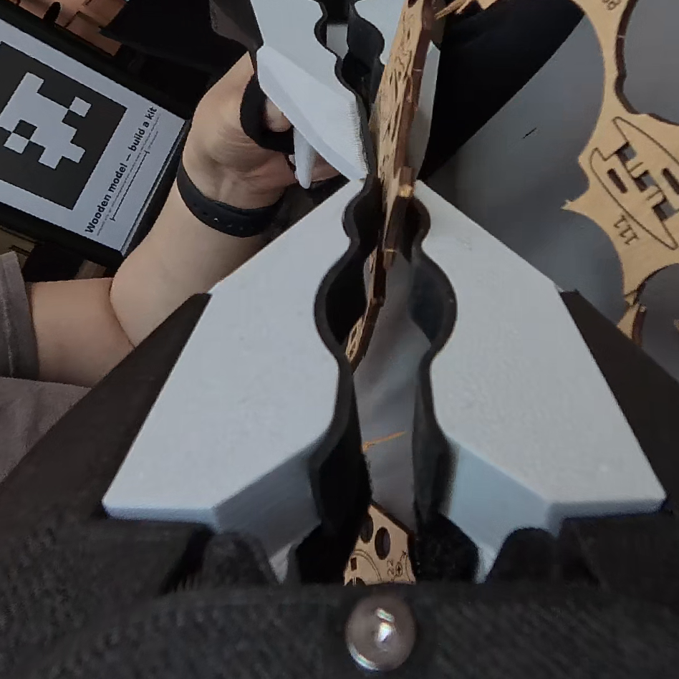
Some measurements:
Range to pixel (238, 228)? Answer in inches. No need to be exact. 14 in
depth from camera for pixel (190, 276)
Answer in inches. No need to be exact. 15 in
Can you tell how far pixel (202, 185) is from the camera? Answer in inches. No need to be exact. 13 in
How big is the depth gap between pixel (175, 71) and pixel (450, 559)? Answer in inches. No need to be exact. 42 in
